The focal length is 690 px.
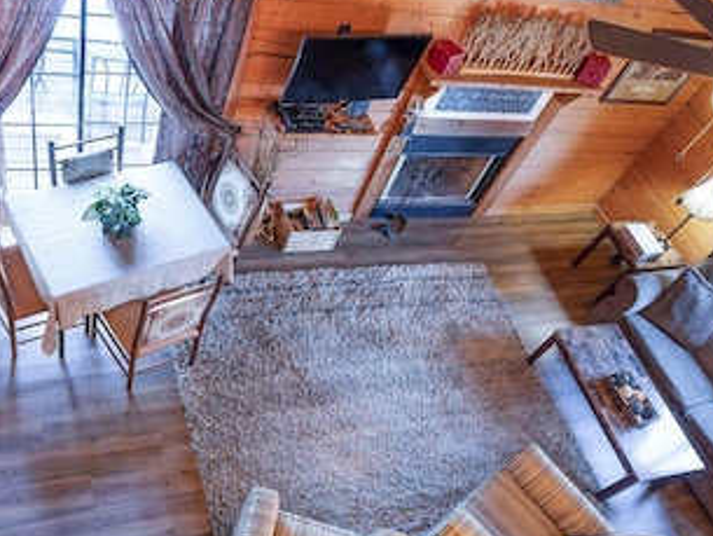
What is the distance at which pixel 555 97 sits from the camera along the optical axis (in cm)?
530

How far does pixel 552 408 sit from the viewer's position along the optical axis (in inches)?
191

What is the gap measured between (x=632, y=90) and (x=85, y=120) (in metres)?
3.97

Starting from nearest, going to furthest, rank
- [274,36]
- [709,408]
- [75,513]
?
1. [75,513]
2. [274,36]
3. [709,408]

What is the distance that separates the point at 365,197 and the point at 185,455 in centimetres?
255

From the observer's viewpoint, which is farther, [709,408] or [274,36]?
[709,408]

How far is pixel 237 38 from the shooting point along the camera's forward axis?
386 centimetres

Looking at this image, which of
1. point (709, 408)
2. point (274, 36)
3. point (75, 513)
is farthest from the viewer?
point (709, 408)

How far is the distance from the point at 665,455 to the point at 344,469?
1983 millimetres

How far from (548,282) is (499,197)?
0.83 meters

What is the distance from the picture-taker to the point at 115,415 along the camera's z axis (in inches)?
149

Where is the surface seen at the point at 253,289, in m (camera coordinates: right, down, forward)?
(-0.74, 0.16, 4.76)

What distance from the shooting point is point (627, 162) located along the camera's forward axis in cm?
635

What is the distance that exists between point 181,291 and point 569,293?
3526 millimetres

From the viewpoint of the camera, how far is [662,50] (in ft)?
7.55

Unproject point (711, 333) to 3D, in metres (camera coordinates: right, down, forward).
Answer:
(2.42, 0.48, 5.03)

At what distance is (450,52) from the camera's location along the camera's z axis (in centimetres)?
441

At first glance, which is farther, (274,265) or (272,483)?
(274,265)

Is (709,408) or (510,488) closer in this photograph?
(510,488)

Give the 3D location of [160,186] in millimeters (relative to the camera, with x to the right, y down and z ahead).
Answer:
(-1191, -482, 4068)

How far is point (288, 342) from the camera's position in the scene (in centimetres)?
452

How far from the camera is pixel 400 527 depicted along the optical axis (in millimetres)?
3848

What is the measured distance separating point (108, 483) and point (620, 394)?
3185 mm
